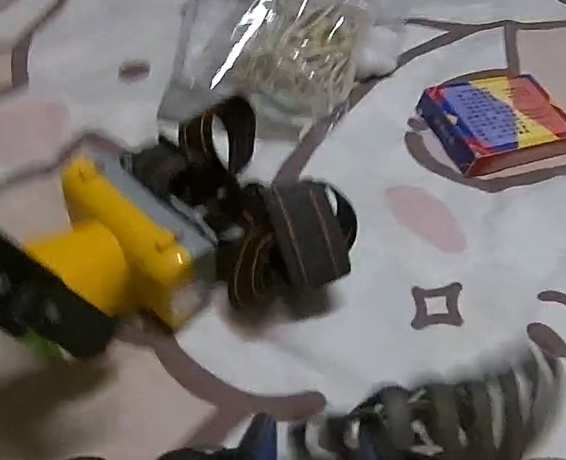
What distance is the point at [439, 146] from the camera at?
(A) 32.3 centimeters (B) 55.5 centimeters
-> (A)
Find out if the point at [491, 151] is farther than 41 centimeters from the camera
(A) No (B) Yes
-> (A)
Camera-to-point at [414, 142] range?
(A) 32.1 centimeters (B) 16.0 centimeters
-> (A)
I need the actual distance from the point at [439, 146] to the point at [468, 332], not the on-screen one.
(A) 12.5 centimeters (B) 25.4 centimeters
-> (A)
